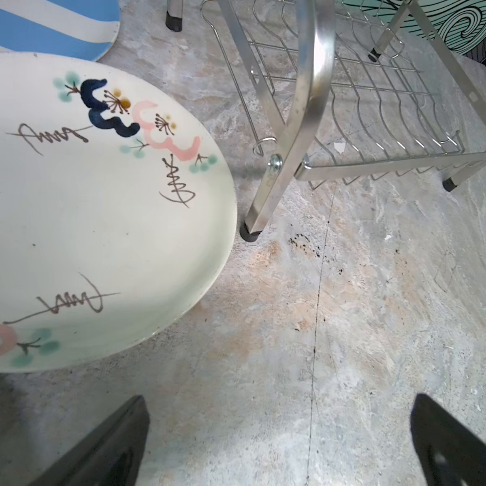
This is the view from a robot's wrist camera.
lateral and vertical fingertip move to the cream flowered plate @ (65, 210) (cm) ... left 13.3, up 3.1
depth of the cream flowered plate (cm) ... 17.2
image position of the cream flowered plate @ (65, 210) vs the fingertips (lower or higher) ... higher
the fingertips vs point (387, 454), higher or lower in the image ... higher
